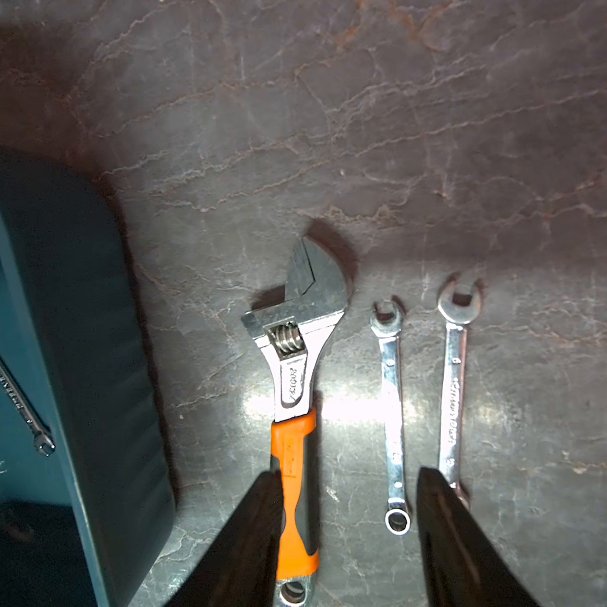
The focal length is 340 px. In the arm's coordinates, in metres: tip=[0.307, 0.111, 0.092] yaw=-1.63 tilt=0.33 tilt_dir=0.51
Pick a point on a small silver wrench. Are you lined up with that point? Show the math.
Small silver wrench: at (386, 330)
Spot straight below the gripper: (377, 373)
Error right in the picture ≈ 0.004 m
Error up in the picture ≈ 0.022 m
Picture right, in the arm's axes = (cos(yaw), sin(yaw)) = (cos(-1.63), sin(-1.63)) = (-0.059, -0.998)
Picture up, in the arm's axes = (-sin(yaw), cos(yaw)) = (0.998, -0.059)
Move = error right × picture right + error up × picture up = 0.004 × (-0.059, -0.998) + 0.022 × (0.998, -0.059) = (0.022, -0.005) m
Goal = tip + move = (0.307, 0.111) + (0.022, -0.005) = (0.329, 0.106) m
Length of the move = √(0.022² + (-0.005)²) = 0.023 m
Lined up (within 0.02 m)? 0.023 ≥ 0.02, so no
